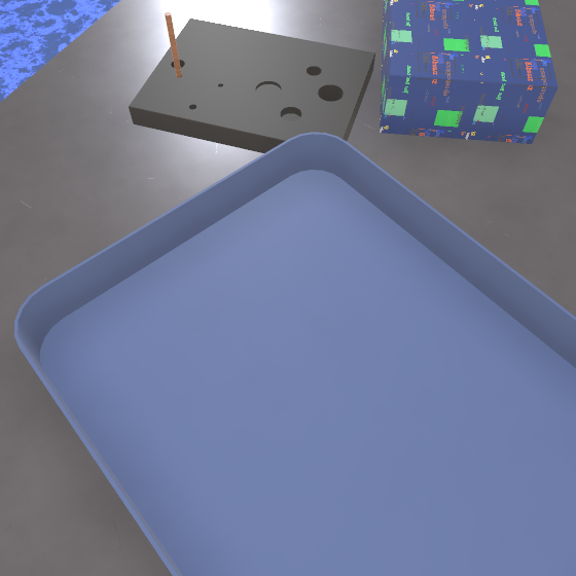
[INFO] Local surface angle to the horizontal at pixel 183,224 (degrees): 90 degrees
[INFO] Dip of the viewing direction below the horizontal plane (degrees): 57 degrees
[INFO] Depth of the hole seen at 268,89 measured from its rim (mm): 3 millimeters
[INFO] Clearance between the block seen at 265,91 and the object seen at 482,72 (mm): 8 millimeters
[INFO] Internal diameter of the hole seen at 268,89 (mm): 24 millimeters
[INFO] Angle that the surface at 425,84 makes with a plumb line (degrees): 0 degrees
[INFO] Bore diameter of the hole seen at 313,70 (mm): 14 millimeters
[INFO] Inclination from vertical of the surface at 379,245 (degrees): 90 degrees
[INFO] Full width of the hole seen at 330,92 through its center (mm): 23 millimeters
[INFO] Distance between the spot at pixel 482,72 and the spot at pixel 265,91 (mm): 190 millimeters
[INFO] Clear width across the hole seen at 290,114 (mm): 19 millimeters
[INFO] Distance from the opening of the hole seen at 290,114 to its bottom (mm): 7 millimeters
